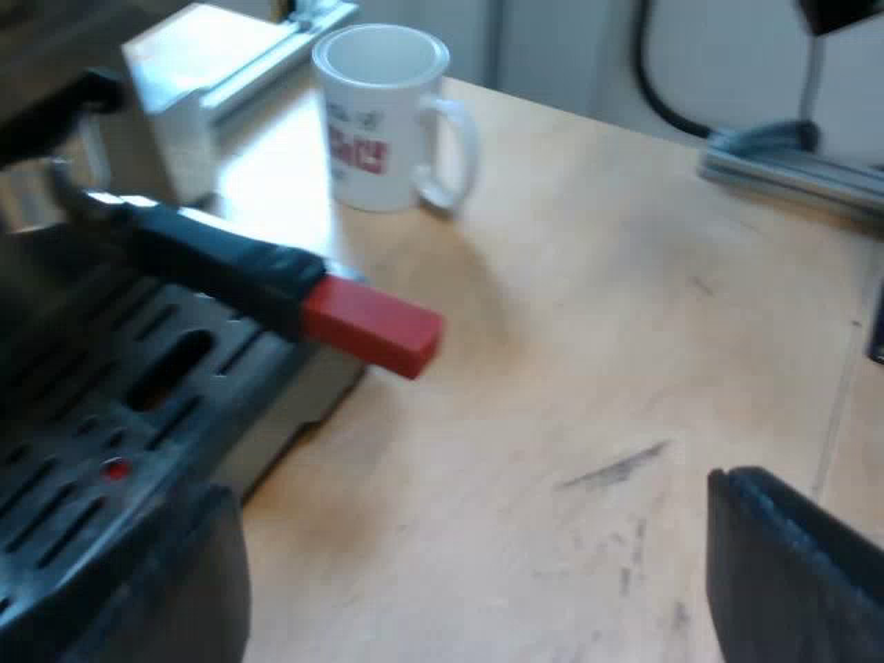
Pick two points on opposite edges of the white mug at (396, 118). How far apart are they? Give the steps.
Physical span ~ 9.2 cm
Edge pixels: (326, 129), (464, 109)
Span in pixels = sqrt((464 - 326)**2 + (129 - 109)**2) = 139 px
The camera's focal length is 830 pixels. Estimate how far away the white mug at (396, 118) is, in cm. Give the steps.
Distance = focal length * physical span / span in pixels = 830 * 9.2 / 139 = 54.9 cm
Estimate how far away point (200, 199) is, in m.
0.57
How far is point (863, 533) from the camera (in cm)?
41.2
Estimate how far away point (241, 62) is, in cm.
64.9
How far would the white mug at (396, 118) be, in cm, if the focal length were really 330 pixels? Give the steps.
Distance = focal length * physical span / span in pixels = 330 * 9.2 / 139 = 21.8 cm
